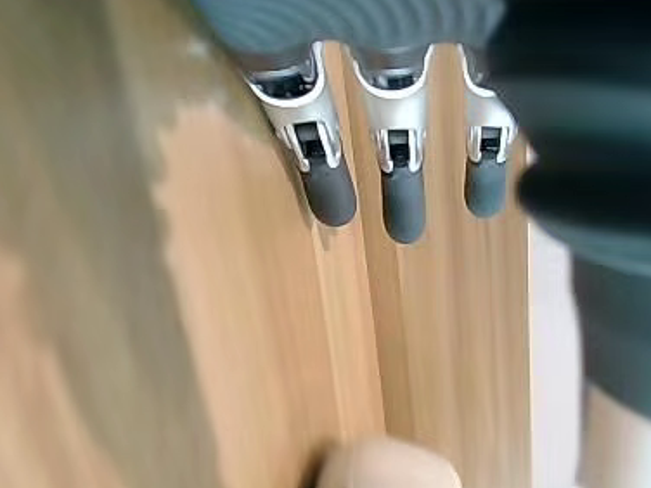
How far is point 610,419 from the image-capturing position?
6.8 cm

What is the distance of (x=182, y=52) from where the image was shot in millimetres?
78

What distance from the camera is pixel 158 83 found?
0.07 metres

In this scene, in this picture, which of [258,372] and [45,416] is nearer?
[45,416]

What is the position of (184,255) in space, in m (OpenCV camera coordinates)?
(-0.019, 0.002, 0.078)

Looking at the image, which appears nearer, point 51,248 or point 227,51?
point 51,248

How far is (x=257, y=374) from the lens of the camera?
0.10 metres

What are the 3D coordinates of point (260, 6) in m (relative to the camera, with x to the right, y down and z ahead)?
(-0.007, -0.028, 0.069)

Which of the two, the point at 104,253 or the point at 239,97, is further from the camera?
the point at 239,97

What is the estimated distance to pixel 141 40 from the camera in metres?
0.07

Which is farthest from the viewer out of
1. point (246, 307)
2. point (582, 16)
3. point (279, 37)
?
point (246, 307)

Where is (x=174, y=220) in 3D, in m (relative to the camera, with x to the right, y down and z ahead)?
(-0.020, -0.003, 0.076)

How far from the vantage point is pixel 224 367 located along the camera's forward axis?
88 millimetres

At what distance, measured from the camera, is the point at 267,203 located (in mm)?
109

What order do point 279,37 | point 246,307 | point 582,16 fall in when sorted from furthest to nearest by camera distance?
1. point 246,307
2. point 279,37
3. point 582,16

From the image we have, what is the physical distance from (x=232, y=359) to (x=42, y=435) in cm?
3.8

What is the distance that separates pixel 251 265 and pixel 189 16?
41 mm

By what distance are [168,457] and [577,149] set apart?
6.6 centimetres

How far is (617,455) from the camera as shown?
0.226 ft

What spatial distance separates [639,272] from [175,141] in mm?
61

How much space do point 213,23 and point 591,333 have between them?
0.07 m

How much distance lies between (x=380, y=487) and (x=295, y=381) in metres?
0.04

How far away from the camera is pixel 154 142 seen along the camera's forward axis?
0.07 metres
